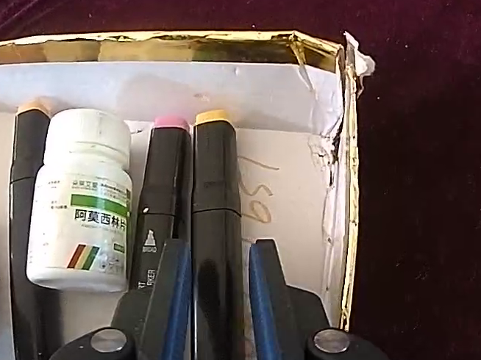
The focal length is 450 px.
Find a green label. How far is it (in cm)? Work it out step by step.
Location: (80, 203)
Edge pixels: (70, 198), (127, 210)
Size in the image = sqrt((127 - 70)**2 + (210 - 198)**2) = 58 px
Actual size ~ 1.8 cm
Distance from the camera = focal length * actual size / size in the image = 450 * 1.8 / 58 = 14.0 cm
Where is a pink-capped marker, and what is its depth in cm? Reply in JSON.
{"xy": [155, 217], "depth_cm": 14.0}
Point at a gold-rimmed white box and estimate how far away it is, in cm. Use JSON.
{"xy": [107, 47], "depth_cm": 14.8}
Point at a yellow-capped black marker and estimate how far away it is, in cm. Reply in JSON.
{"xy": [214, 292], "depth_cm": 12.7}
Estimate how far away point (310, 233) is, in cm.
14.0
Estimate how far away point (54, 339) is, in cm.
13.8
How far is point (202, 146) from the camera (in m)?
0.149
